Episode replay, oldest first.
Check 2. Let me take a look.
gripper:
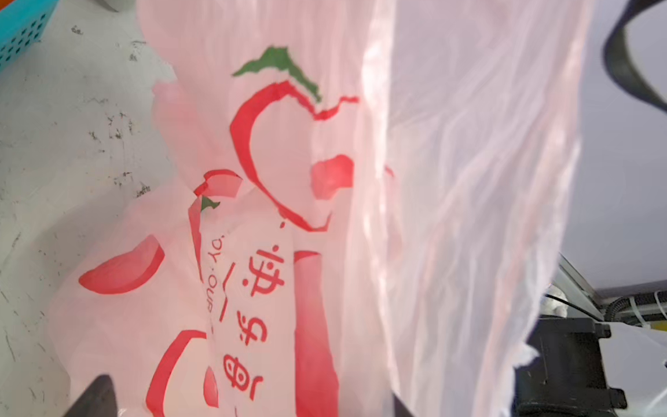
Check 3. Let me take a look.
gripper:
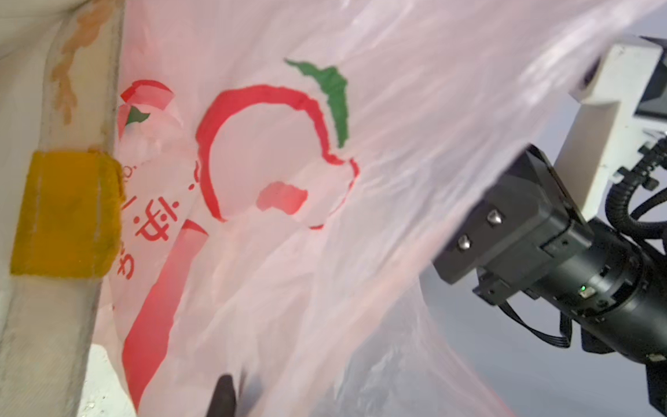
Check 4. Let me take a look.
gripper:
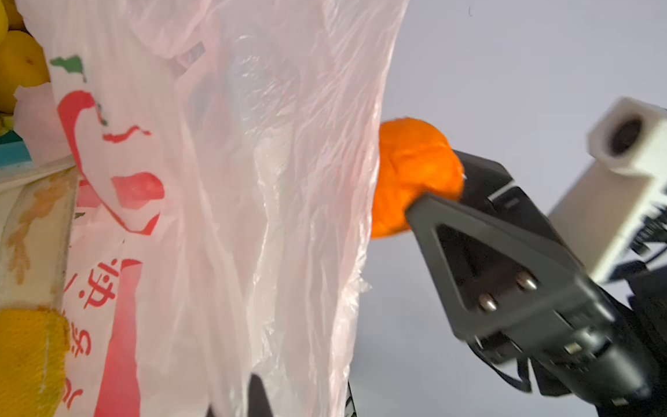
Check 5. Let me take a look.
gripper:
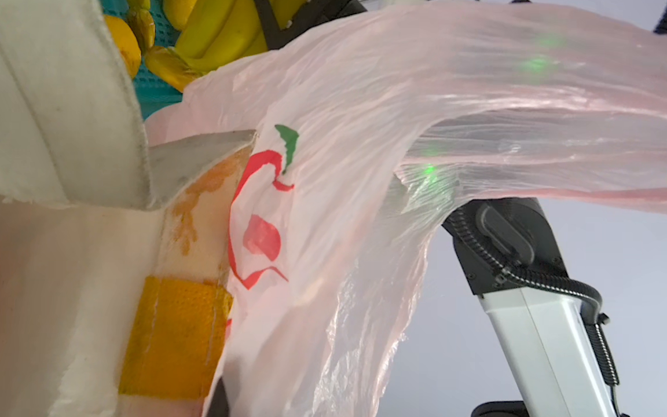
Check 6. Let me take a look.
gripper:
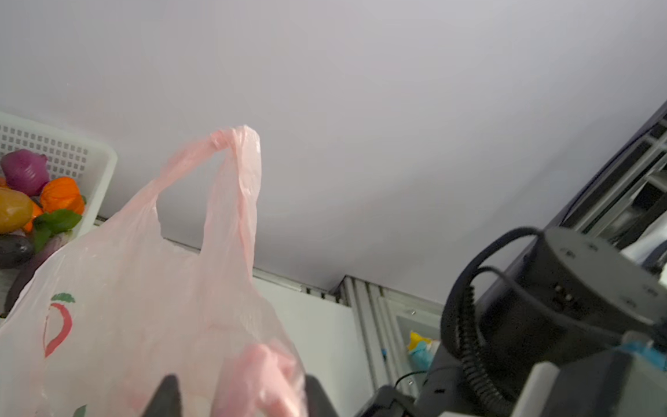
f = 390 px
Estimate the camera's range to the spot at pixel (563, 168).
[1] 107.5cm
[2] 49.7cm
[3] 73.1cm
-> [3]
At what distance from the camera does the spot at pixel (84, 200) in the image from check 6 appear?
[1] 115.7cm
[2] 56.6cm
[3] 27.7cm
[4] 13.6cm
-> [2]
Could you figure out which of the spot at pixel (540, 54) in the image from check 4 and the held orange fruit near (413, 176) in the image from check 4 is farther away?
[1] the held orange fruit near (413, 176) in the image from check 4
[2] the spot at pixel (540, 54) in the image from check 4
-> [2]
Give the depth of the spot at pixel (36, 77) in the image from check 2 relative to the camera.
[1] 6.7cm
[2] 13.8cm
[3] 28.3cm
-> [3]
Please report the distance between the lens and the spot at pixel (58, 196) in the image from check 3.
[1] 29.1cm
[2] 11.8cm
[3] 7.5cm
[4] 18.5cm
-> [2]
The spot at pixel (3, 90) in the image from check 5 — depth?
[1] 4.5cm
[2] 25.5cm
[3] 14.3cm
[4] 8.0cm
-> [4]
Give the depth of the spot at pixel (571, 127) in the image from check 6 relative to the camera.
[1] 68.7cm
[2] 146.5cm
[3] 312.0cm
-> [1]
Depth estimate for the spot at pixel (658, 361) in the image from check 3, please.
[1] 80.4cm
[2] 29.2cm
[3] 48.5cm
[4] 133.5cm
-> [2]
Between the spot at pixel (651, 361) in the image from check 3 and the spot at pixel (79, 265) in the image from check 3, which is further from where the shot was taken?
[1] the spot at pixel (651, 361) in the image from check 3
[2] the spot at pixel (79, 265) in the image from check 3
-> [1]
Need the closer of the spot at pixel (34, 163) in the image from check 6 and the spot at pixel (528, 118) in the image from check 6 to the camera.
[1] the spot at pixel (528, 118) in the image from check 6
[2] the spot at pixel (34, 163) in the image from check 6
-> [2]
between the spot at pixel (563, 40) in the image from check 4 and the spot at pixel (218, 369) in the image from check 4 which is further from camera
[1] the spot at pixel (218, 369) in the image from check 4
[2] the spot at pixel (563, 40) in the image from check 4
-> [2]
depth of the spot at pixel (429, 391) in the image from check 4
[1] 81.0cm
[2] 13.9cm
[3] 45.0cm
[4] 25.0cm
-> [1]
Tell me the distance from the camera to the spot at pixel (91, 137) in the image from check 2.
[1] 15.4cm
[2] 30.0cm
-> [2]
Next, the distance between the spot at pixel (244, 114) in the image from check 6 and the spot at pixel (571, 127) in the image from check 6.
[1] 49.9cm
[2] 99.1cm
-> [1]
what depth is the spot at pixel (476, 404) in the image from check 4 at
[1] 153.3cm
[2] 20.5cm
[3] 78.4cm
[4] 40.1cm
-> [3]
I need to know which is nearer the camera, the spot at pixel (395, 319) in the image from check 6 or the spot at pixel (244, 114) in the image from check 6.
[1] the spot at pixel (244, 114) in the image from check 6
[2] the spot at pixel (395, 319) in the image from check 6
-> [1]
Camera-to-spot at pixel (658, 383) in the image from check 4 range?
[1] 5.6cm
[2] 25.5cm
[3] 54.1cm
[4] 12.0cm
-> [2]
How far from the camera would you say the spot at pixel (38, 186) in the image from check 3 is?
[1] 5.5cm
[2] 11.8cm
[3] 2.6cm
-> [2]
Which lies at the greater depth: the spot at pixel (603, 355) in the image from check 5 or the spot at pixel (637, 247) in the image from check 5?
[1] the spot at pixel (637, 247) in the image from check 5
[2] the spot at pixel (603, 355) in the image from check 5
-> [1]
